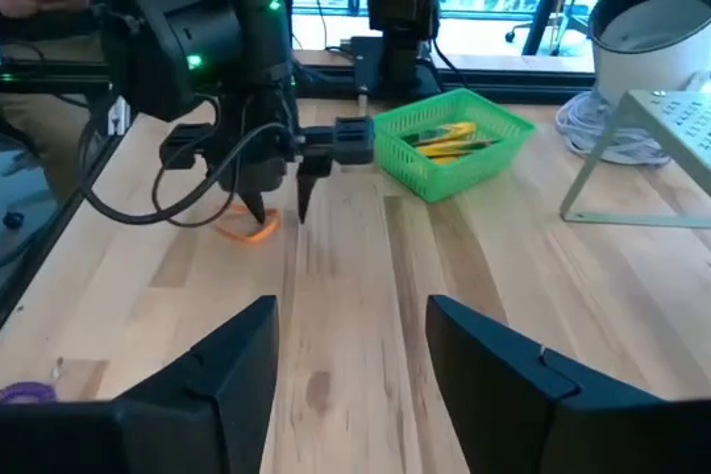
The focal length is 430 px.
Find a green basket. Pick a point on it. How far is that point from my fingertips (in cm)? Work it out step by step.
Where the fingertips would meet: at (361, 309), depth ≈ 10.9 cm
Green basket: at (436, 179), depth ≈ 42.5 cm
Forward = object depth − fingertip depth = 42.5 − 10.9 = 31.6 cm
Right of the fingertips ≈ 10.6 cm
Down from the fingertips ≈ -7.6 cm
Straight-line distance = √(forward² + right² + down²) = √(31.6² + 10.6² + (-7.6)²) = 34.2 cm
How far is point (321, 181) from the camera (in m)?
0.481
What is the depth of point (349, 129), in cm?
35.2
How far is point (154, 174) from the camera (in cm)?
48.4
